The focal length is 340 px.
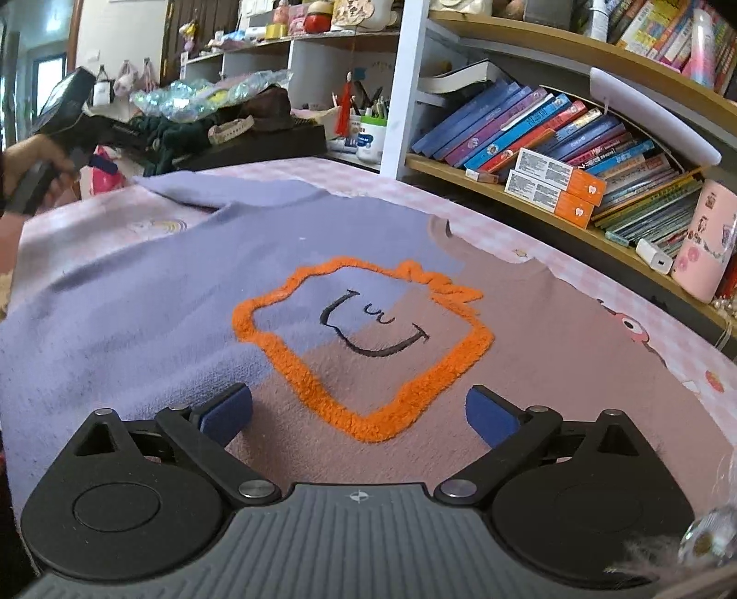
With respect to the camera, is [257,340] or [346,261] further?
[346,261]

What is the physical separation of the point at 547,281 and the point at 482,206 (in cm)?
28.5

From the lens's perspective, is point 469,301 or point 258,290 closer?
point 258,290

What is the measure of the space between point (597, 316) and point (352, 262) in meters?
0.236

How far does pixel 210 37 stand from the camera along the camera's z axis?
4.336ft

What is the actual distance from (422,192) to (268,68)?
3.042ft

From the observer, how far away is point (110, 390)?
5.40 inches

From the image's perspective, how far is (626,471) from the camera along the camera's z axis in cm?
4.9

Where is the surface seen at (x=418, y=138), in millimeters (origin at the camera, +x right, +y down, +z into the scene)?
(121, -331, 613)

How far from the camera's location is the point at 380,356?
7.64 inches

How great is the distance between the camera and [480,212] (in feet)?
1.800

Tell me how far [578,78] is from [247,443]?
67.4 cm

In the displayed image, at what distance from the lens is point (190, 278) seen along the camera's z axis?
0.235 meters

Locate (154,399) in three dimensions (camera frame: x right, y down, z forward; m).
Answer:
(-0.093, 0.042, 0.135)

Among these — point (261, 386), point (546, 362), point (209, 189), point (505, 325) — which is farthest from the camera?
point (209, 189)

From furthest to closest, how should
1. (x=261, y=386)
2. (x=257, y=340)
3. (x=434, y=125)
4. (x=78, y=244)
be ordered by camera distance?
(x=434, y=125) > (x=78, y=244) > (x=257, y=340) > (x=261, y=386)

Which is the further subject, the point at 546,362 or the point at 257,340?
the point at 546,362

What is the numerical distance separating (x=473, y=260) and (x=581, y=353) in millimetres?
143

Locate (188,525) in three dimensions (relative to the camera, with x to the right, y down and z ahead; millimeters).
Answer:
(-28, 36, 43)

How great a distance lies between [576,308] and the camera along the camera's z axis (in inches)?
10.69

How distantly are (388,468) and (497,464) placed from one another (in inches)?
3.27

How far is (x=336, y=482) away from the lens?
0.126 meters

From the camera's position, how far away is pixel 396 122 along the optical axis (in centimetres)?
54.2
